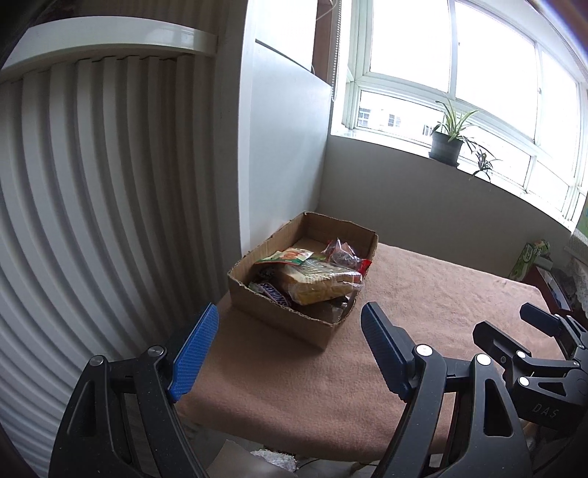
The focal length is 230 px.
Input: Say whether the open brown cardboard box at pixel [294, 316] is located less than 19 inches from the camera that shot this.
Output: yes
Input: Say whether the potted green plant at pixel [446, 141] is located less than 20 inches from the camera that shot this.
Output: no
Input: Say whether the surface at [189, 313] is located less than 31 inches from the camera that shot this.
Output: yes
Input: Say whether the surface at [379, 164] is located less than 20 inches from the camera that shot this.
Output: no
Input: Say whether the surface at [117, 299] is located less than 7 inches from the camera that shot this.
Output: no
